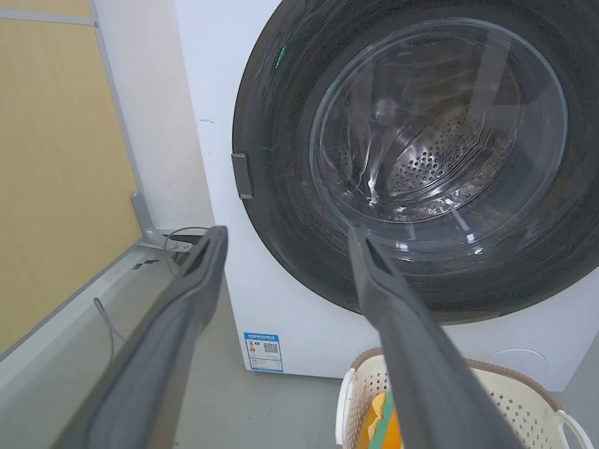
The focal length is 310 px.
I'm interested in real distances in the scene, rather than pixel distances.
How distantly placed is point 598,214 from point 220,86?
1.598 ft

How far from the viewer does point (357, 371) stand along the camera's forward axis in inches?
19.97

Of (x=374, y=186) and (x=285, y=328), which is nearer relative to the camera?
(x=374, y=186)

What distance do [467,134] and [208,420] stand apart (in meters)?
0.683

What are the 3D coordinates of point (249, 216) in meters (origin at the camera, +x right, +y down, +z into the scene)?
(-0.071, -0.012, 0.435)

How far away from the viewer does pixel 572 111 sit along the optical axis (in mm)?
326

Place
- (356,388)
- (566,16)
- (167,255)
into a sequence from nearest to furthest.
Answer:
(566,16) → (356,388) → (167,255)

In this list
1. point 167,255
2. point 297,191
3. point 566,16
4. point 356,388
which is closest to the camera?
point 566,16

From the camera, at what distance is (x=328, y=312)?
1.771 ft

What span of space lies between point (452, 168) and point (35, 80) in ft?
3.083

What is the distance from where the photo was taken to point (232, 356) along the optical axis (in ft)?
2.413

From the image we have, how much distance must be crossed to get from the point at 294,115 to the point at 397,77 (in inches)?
5.44

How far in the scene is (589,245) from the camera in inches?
14.49

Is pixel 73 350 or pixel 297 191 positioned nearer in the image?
pixel 297 191

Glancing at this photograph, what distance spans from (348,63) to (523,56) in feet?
0.631

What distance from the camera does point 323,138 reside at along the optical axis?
0.424 metres

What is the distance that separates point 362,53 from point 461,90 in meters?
0.134

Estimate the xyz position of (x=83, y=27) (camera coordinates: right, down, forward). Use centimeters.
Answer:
(-60.4, -55.1, 79.8)

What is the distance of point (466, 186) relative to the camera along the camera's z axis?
43.9cm

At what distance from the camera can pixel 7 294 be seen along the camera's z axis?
0.686 metres

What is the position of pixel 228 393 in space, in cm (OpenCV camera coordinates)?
(-15.2, 36.3, 65.4)

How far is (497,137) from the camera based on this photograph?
0.398 m
